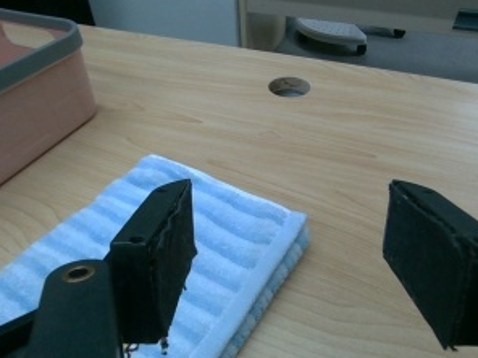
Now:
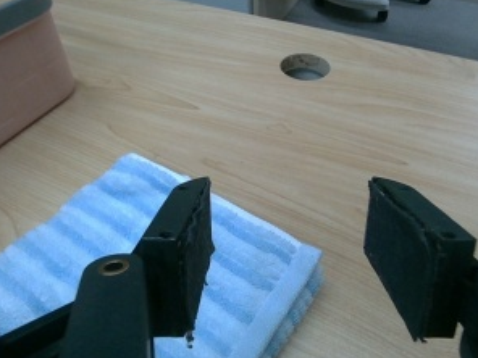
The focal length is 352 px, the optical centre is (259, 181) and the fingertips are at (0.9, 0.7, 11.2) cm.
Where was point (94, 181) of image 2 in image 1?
[122, 176]
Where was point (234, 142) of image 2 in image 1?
[233, 146]
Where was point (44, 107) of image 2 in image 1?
[73, 125]
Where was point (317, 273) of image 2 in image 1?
[304, 232]
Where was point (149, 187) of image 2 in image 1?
[167, 178]
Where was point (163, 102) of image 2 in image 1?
[172, 118]
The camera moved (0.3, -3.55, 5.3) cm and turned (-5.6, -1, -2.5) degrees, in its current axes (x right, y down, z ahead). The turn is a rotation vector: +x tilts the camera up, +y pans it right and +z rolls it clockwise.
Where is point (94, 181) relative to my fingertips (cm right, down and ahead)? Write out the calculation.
In image 1: (122, 176)
Lens distortion: small
Without the rotation = (122, 176) rotated by (5.6, 1, 2.5) degrees = (129, 136)
Parallax in y = 136 - 181 = -45 px
Pixels from centre = 136 - 181 = -45 px
Depth = (focal length * move down - pixels from centre * move ahead) / parallax = (352 * (-3.55) - (-45) * 5.3) / (-45) = (-1249.6 - (-238.5)) / (-45) = -1011.1 / (-45) = 22.5 cm
Right of the camera = (x - centre x) * depth / focal length = (94 - 259) * 22.5 / 352 = -10.5 cm
Down from the camera = (y - centre y) * depth / focal length = (181 - 181) * 22.5 / 352 = 0.0 cm
From the fingertips = (right, down, depth) - fingertips = (-10.5, 0.0, 22.5) - (0.9, 0.7, 11.2) = (-11.4, -0.7, 11.3) cm
Would closing now pinch that exact spot? no
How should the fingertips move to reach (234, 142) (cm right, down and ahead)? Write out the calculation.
In image 1: (233, 146)
Lens distortion: small
Without the rotation = (233, 146) rotated by (5.6, 1, 2.5) degrees = (241, 110)
Parallax in y = 110 - 142 = -32 px
Pixels from centre = 110 - 181 = -71 px
Depth = (focal length * move down - pixels from centre * move ahead) / parallax = (352 * (-3.55) - (-71) * 5.3) / (-32) = (-1249.6 - (-376.3)) / (-32) = -873.3 / (-32) = 27.3 cm
Right of the camera = (x - centre x) * depth / focal length = (234 - 259) * 27.3 / 352 = -1.9 cm
Down from the camera = (y - centre y) * depth / focal length = (142 - 181) * 27.3 / 352 = -3.0 cm
From the fingertips = (right, down, depth) - fingertips = (-1.9, -3.0, 27.3) - (0.9, 0.7, 11.2) = (-2.8, -3.7, 16.1) cm
Would closing now pinch that exact spot? no
